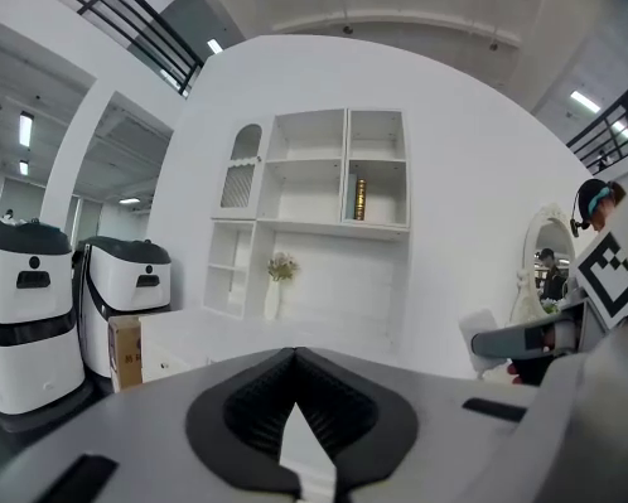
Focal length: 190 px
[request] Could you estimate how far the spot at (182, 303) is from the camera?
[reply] Close to 122.6 cm.
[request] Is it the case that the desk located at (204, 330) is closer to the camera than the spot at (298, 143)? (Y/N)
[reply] Y.
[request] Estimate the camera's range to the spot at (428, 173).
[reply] The depth is 96.9 cm.
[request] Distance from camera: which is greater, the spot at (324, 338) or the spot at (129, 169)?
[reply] I think the spot at (129, 169).
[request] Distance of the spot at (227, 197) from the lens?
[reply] The depth is 94.1 cm.
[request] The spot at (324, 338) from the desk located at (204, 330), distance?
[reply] It's about 50.7 cm.
